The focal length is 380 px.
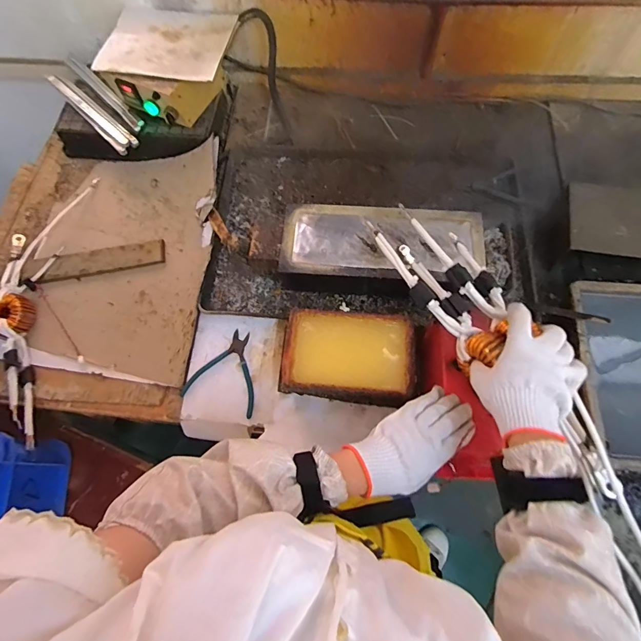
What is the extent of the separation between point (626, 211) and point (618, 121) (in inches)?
14.90

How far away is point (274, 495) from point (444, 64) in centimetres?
94.7

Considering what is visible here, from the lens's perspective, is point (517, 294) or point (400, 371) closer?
point (400, 371)

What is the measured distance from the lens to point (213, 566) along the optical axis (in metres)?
0.236

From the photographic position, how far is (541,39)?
796mm

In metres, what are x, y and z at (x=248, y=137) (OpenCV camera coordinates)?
(-0.166, -0.422, 0.884)

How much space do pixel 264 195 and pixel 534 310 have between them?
1.850ft

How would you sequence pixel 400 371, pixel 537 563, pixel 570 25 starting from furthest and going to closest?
pixel 570 25
pixel 400 371
pixel 537 563

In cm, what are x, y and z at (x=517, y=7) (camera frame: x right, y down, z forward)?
(39.0, -62.0, 75.9)

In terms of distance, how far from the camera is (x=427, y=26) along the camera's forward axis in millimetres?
802

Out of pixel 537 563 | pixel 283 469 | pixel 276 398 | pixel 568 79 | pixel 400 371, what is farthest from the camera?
pixel 568 79

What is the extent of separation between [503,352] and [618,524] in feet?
4.782

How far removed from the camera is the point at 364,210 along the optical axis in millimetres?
685

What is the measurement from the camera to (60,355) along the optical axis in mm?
722

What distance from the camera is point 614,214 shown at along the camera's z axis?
0.664 meters

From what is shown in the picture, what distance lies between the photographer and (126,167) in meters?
0.866

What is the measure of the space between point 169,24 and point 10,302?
2.136ft

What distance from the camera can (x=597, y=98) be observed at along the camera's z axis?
89.5cm

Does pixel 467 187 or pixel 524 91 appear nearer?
pixel 467 187

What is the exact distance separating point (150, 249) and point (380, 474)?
631 millimetres

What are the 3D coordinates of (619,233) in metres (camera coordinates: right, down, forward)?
(0.514, -0.150, 0.657)

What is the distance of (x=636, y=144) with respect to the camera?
2.811ft

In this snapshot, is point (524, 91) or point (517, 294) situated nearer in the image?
point (517, 294)
